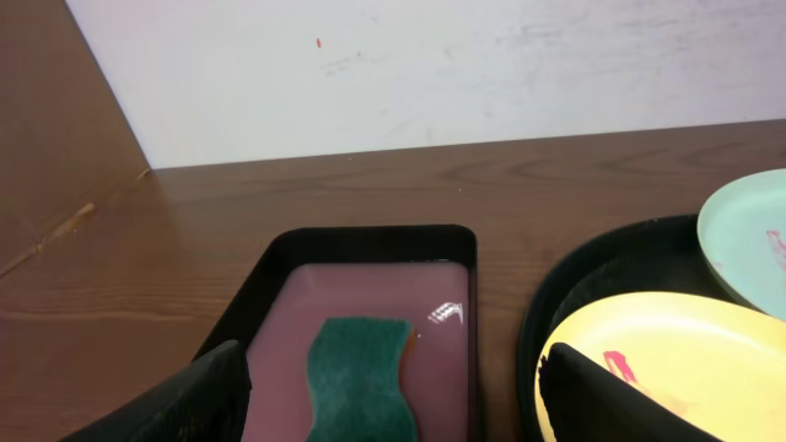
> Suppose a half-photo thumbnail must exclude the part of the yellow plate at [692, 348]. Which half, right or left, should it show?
Left
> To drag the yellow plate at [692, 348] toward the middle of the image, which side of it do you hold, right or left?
Left
